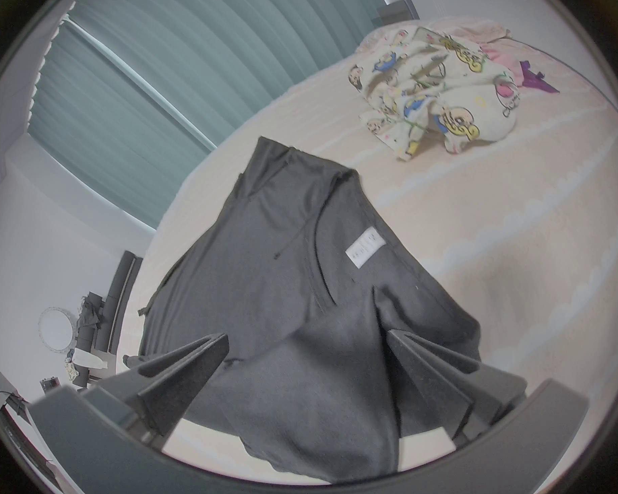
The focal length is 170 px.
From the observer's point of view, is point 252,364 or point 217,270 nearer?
point 252,364

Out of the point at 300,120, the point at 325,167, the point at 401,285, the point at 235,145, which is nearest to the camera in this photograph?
the point at 401,285

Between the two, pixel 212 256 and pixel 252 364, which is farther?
pixel 212 256

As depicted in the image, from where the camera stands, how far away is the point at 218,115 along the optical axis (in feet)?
3.559

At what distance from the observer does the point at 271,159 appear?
0.279 m

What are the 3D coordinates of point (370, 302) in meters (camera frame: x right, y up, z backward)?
(0.040, -0.036, -0.106)

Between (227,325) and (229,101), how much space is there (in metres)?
1.557

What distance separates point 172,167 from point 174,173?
0.237 feet

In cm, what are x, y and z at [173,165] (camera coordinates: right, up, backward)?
(-131.2, 79.6, -132.3)

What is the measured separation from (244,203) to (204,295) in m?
0.160

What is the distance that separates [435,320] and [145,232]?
2.842m

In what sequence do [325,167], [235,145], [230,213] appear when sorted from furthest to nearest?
[235,145] > [230,213] > [325,167]

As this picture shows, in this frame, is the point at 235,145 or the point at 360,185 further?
the point at 235,145

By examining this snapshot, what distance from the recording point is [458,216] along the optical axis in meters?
0.111

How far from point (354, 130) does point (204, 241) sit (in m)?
0.327

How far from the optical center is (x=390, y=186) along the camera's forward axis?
0.515ft

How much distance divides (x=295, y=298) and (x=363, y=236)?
0.079 metres

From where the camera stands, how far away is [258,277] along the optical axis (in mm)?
185

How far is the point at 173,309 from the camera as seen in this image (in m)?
0.267

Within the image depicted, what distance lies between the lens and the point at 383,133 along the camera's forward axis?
0.626 ft

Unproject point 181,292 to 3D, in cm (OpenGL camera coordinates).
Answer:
(-23.5, -8.4, -27.2)

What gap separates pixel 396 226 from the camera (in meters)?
0.136

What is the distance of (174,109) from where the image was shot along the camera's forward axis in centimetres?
93.8
